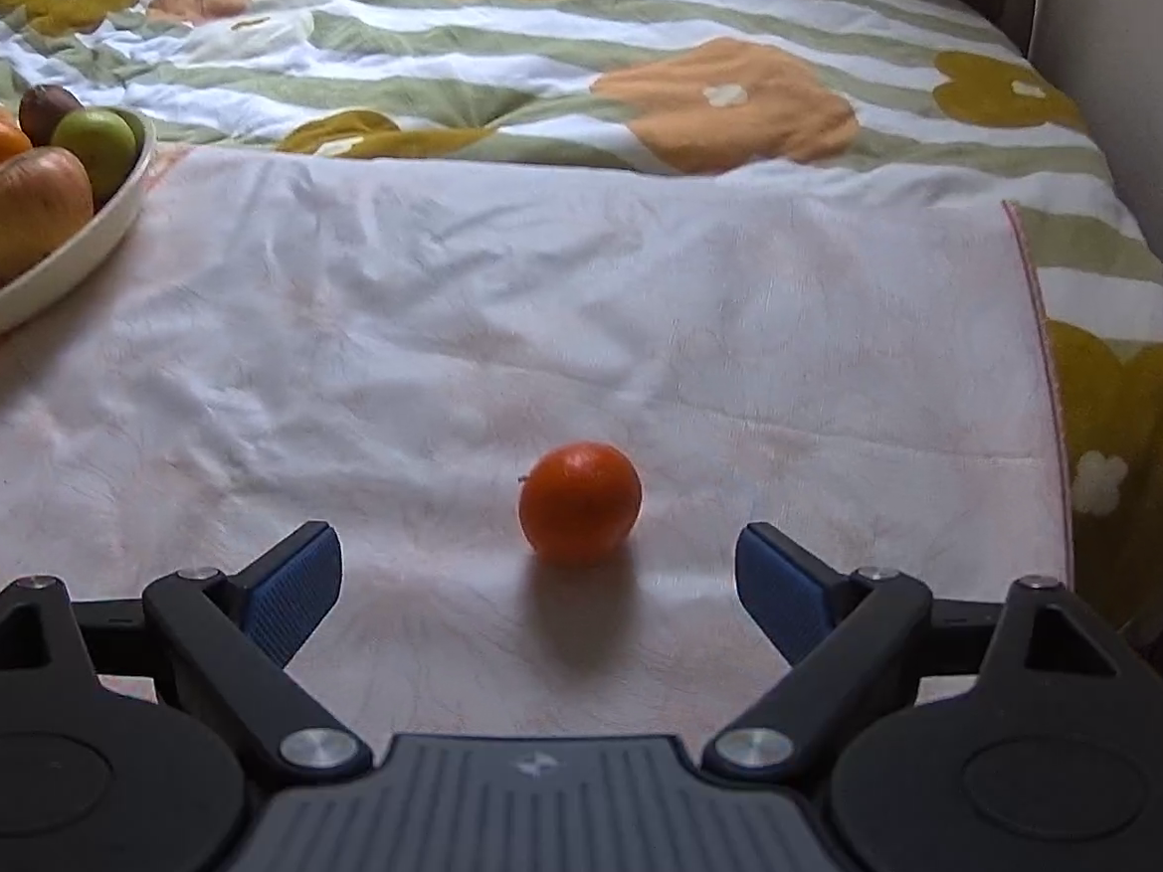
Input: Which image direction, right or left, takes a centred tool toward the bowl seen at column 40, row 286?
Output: left
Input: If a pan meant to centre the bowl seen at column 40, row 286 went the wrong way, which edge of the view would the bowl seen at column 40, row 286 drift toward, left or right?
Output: left
